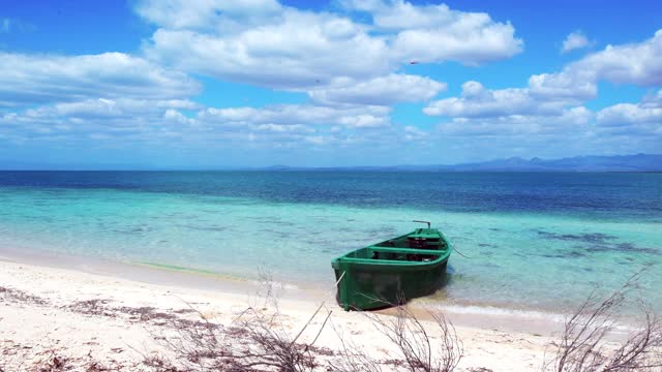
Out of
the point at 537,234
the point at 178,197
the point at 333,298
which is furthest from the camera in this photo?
the point at 178,197

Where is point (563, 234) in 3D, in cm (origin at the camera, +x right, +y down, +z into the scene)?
(1060, 219, 2278)

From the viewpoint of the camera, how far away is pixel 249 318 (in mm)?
8852

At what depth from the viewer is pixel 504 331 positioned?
921 centimetres

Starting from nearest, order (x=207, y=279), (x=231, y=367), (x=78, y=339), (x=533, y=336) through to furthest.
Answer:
(x=231, y=367) < (x=78, y=339) < (x=533, y=336) < (x=207, y=279)

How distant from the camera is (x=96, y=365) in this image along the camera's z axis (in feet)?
18.2

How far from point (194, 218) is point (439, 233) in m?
15.4

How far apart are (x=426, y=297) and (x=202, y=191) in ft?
161

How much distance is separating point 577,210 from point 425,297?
28.3m

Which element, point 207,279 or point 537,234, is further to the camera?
point 537,234

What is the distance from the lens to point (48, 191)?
172 feet

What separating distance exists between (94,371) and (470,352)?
5067 mm

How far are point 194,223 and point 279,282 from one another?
12.9 m

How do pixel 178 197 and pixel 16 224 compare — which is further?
pixel 178 197

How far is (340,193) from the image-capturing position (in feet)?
180

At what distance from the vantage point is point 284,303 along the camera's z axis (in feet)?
35.7

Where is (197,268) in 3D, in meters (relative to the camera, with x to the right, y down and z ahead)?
(-3.91, 2.40, 14.59)

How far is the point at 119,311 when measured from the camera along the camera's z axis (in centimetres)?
883

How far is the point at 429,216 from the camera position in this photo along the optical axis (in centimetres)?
3000

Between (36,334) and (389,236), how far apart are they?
15963mm

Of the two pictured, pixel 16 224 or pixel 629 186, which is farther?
pixel 629 186

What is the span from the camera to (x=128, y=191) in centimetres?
5544

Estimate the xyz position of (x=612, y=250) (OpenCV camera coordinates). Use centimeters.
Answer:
(1033, 237, 1830)
